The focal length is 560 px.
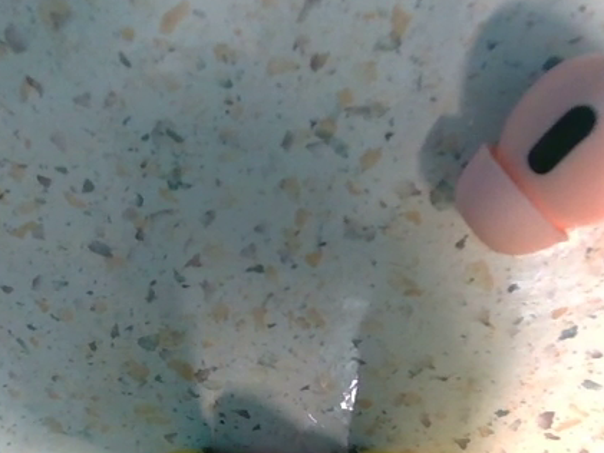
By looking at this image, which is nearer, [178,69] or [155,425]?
[178,69]

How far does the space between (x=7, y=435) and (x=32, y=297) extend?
30 millimetres

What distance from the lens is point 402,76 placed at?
63mm

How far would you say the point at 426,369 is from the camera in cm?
8.0

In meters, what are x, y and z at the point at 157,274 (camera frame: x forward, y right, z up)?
(0.075, -0.020, -0.007)

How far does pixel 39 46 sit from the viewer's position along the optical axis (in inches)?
2.49

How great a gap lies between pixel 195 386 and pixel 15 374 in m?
0.029

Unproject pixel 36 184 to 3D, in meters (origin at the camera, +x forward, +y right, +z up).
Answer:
(0.070, -0.034, 0.005)

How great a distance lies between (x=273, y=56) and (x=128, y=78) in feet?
0.055

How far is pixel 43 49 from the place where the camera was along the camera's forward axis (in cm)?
6.3

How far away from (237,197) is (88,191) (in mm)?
19

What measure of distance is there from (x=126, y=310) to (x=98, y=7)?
3.9cm

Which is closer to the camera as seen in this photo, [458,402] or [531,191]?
[531,191]

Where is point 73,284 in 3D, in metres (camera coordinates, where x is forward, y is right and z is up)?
(0.076, -0.032, -0.008)

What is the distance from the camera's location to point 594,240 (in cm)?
7.0

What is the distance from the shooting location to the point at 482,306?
0.075m

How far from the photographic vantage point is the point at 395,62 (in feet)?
0.205

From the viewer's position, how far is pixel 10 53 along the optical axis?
0.064 meters

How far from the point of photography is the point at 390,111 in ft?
0.212

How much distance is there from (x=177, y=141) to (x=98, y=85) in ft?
0.036
